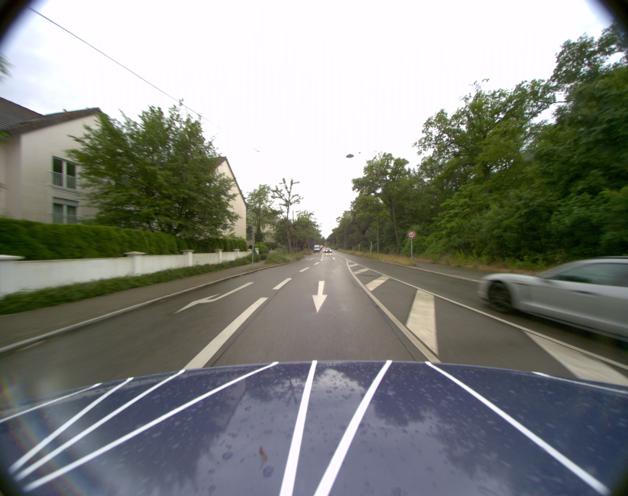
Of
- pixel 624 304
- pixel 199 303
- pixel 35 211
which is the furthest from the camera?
pixel 35 211

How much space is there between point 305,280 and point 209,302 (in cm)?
509

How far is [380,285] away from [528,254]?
38.8ft

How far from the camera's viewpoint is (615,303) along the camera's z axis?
3289mm

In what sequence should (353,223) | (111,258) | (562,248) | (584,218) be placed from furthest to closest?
1. (353,223)
2. (562,248)
3. (584,218)
4. (111,258)

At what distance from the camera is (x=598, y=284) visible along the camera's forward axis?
3.59 meters

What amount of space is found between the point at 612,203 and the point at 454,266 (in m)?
8.73

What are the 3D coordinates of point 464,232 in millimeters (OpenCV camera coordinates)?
(13115, -1551, 19329)

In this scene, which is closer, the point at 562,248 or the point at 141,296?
the point at 141,296

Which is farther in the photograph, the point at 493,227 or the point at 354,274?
the point at 493,227

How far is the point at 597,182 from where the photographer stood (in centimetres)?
1021

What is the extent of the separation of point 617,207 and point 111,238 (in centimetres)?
2084

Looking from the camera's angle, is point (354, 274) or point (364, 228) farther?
point (364, 228)

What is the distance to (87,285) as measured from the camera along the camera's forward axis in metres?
7.57

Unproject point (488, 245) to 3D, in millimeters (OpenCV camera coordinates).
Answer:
(13653, -403, 17393)

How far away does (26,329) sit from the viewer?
4676 millimetres

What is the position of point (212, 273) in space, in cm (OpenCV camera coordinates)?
(-673, 148, 1443)

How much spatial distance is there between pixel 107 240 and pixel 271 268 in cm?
1045

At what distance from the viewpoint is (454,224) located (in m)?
20.1

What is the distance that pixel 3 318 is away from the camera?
5172 millimetres

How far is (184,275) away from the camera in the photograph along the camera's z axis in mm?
11727

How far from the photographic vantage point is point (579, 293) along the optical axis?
3758mm

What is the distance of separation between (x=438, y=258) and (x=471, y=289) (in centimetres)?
1363
